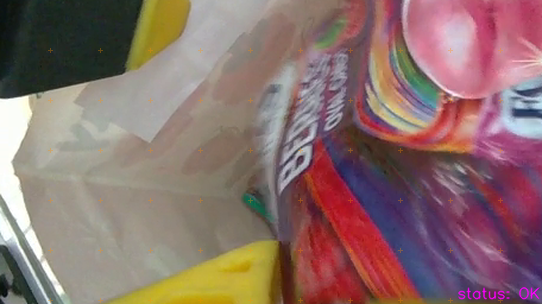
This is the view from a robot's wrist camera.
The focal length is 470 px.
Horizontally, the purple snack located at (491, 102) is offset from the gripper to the right.
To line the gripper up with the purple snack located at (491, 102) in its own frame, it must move 0.038 m up.
